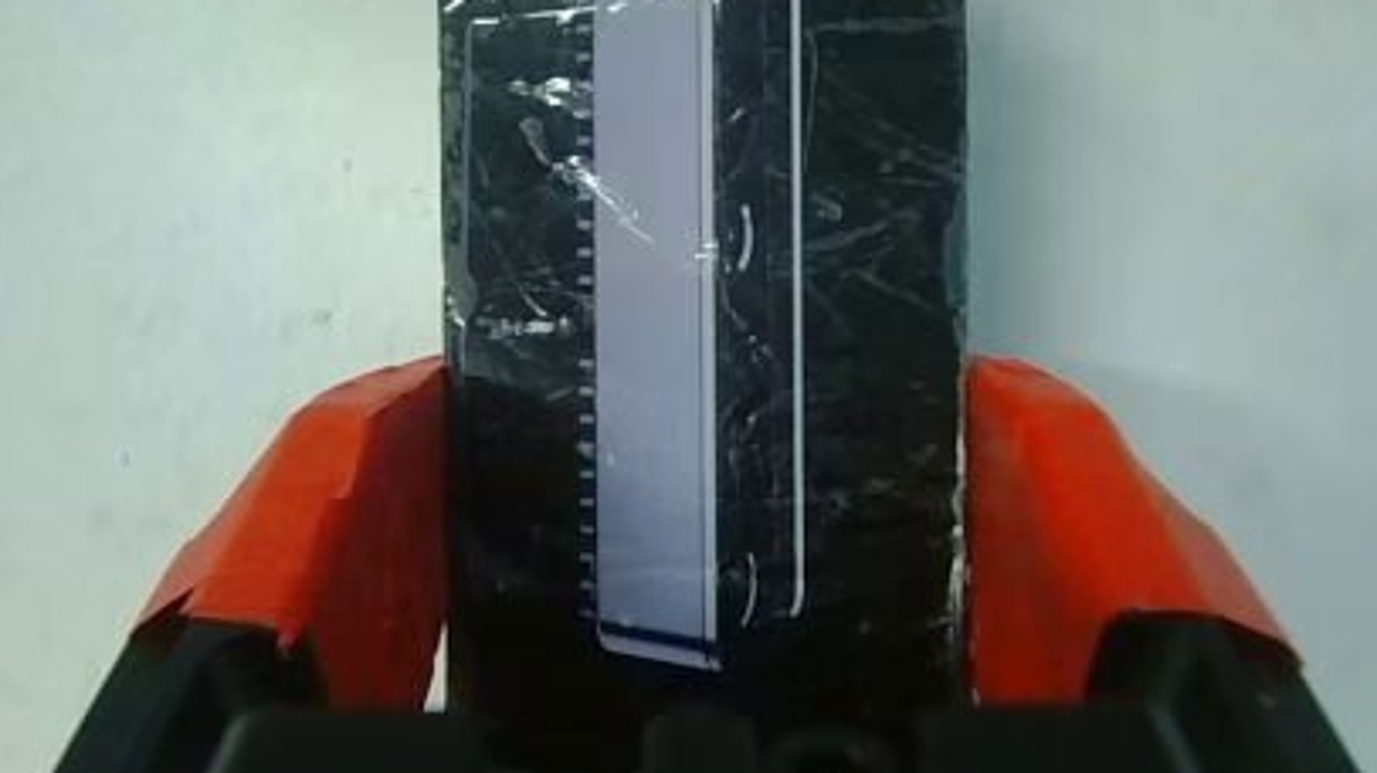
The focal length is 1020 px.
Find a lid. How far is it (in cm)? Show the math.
Position in the image: (700, 140)
Opposite edges: (445, 204), (960, 196)
Span in pixels = √((960 − 445)² + (204 − 196)²) = 515 px
True span ≈ 5.7 cm
Distance = focal length × true span / span in pixels = 1020 × 5.7 / 515 = 11.3 cm
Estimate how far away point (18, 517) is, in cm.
14.6
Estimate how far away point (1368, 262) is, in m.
0.134
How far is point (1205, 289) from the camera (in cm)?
13.4
